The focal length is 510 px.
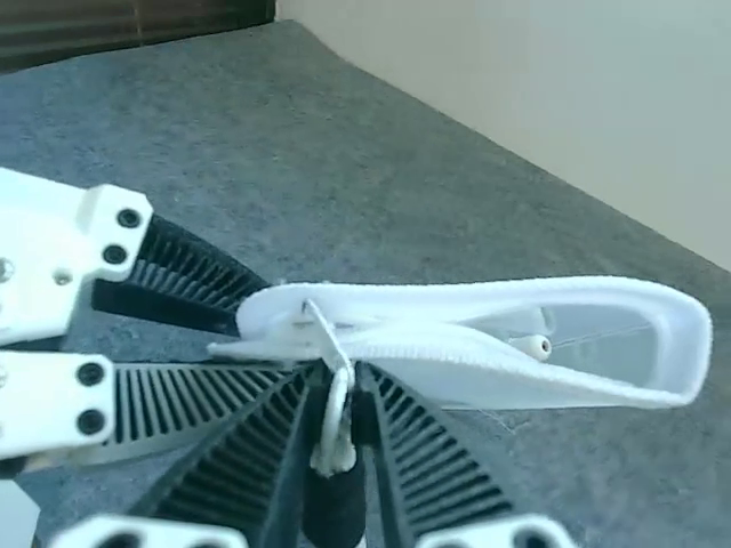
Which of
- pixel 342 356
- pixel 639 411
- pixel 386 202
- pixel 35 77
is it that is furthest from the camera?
pixel 35 77

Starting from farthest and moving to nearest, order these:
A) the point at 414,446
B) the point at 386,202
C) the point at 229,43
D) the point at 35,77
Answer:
the point at 229,43 > the point at 35,77 > the point at 386,202 > the point at 414,446

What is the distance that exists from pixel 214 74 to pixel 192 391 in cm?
52.8

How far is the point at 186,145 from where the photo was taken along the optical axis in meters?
0.47

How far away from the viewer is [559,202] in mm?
487

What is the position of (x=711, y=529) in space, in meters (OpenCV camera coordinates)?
(0.183, 0.140, 0.282)

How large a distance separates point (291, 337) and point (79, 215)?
6.1 cm

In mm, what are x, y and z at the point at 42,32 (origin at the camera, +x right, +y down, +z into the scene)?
(-386, -278, 588)

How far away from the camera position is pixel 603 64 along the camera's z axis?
0.45 metres

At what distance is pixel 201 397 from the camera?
0.13 meters

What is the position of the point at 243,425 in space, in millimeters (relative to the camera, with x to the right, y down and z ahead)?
(-26, 29, 98)

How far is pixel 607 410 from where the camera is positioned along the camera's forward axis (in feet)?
1.08

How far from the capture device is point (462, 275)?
0.40 metres

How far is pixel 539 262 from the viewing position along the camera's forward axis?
422 millimetres

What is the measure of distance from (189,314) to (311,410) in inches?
2.54

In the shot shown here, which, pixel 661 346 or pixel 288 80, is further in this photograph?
pixel 288 80

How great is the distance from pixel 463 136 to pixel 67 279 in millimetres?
481

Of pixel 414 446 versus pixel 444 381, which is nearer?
pixel 414 446

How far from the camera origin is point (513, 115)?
54.0 cm

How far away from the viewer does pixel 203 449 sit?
9.0cm

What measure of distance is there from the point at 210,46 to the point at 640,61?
1.555ft

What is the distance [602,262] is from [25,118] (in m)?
0.53

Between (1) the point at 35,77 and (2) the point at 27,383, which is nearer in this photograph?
(2) the point at 27,383
